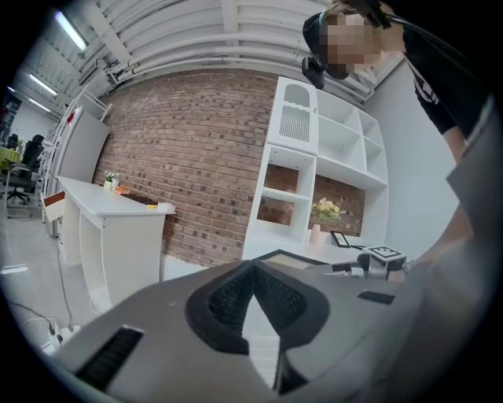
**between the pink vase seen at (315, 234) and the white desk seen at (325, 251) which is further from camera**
The pink vase sits farther back.

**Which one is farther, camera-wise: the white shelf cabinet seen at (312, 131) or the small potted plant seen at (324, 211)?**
The farther one is the small potted plant.

